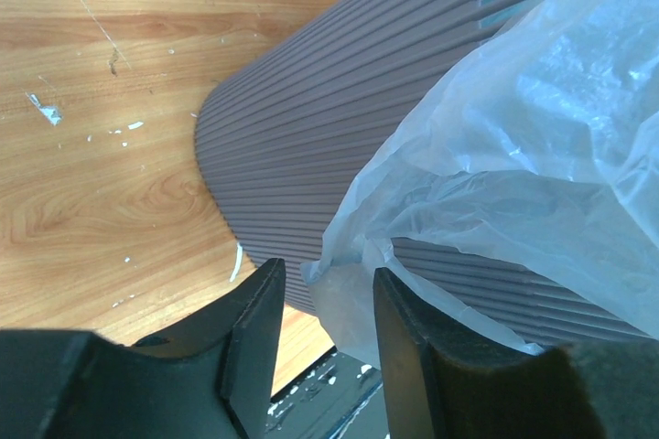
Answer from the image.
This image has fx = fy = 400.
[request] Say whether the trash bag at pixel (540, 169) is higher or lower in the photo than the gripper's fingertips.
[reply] higher
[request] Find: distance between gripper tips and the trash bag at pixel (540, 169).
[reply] 86 millimeters
